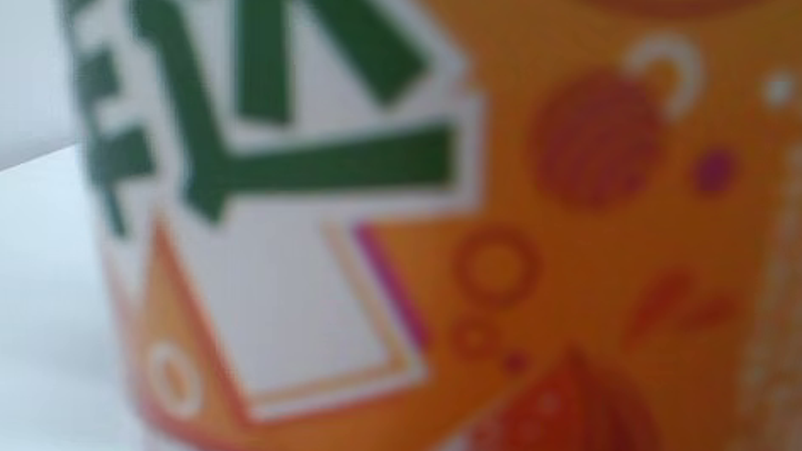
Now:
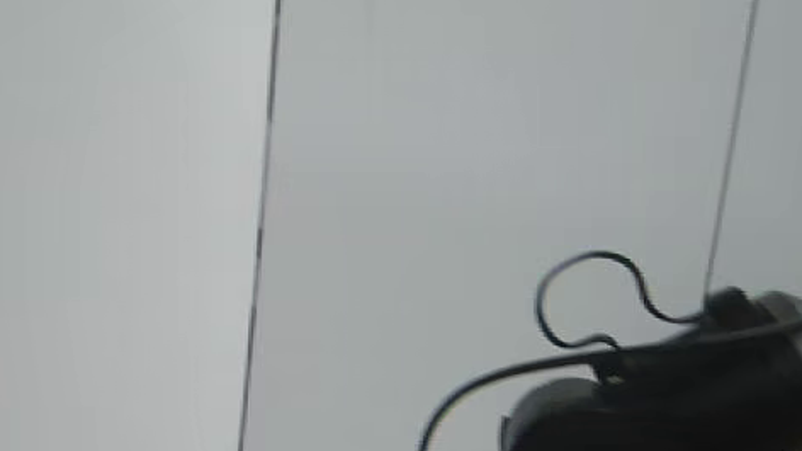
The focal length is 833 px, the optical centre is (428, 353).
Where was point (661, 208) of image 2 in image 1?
out of view
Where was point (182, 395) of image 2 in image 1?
out of view
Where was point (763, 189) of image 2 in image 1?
out of view
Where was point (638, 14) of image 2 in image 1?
out of view
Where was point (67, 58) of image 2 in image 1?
out of view
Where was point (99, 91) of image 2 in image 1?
out of view
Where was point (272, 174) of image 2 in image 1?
out of view
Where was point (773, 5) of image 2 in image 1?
out of view
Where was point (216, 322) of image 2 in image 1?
out of view
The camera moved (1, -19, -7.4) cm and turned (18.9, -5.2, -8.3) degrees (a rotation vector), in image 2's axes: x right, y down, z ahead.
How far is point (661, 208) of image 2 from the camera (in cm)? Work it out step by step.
In image 1: out of view, so can't triangulate
Depth ≈ 66.3 cm
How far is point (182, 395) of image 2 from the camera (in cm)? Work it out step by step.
In image 1: out of view, so can't triangulate
Depth ≈ 73.1 cm
